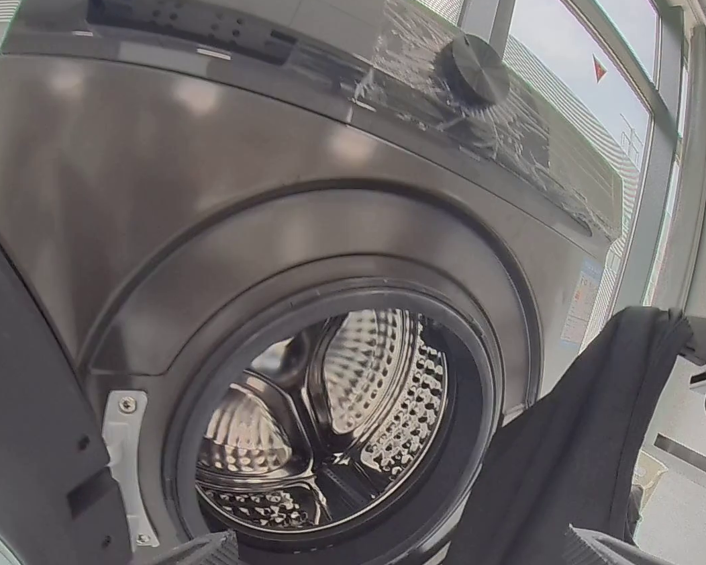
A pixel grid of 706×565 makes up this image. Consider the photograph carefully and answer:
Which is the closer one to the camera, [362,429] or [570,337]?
[570,337]

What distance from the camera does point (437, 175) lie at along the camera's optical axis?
251 mm

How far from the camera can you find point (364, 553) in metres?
0.31

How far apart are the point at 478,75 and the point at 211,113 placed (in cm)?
18.3

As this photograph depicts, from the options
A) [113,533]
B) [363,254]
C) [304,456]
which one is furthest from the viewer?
[304,456]

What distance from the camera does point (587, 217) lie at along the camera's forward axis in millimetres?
336

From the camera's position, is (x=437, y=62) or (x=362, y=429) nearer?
(x=437, y=62)

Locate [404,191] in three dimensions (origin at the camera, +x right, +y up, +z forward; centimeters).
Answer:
(3.5, 6.5, 24.5)

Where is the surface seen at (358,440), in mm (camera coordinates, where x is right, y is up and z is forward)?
(5, -293, 609)

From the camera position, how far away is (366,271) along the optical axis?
25.1cm

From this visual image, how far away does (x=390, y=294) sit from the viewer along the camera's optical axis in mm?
255

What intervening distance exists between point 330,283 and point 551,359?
291mm

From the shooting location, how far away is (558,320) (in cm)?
35.3

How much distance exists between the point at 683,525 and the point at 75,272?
6.031 feet

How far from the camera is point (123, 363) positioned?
0.615ft

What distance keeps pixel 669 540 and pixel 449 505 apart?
1240mm

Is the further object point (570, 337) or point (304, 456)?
point (304, 456)

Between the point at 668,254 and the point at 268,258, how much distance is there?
2.27 meters

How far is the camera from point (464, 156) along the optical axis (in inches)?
10.04

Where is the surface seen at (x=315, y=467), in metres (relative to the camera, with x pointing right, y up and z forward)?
(-0.075, -0.333, 0.577)

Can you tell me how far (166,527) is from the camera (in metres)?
0.20

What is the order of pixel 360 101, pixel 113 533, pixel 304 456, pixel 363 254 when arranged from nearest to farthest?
pixel 113 533 → pixel 360 101 → pixel 363 254 → pixel 304 456

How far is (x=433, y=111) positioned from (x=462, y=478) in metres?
0.36
